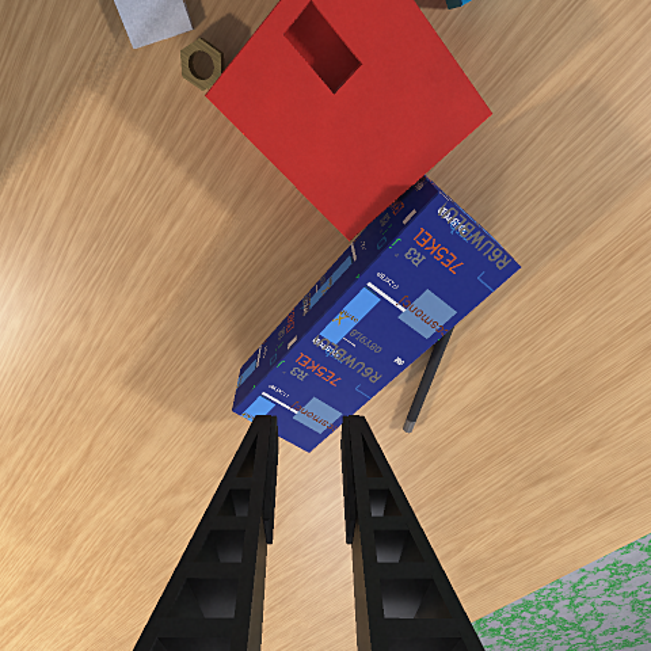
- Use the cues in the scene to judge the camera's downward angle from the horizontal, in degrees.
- about 57°
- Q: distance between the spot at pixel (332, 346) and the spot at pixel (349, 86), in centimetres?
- about 13.4 centimeters
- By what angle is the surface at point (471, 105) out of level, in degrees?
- about 0°
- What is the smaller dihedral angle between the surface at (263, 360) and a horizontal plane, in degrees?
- about 90°
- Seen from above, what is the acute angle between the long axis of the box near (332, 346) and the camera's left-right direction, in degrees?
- about 51°
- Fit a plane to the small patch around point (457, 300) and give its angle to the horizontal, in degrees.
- about 0°
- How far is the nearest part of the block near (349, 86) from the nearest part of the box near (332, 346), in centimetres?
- about 0.6 centimeters
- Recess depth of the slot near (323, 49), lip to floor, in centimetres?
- about 1.1 centimeters
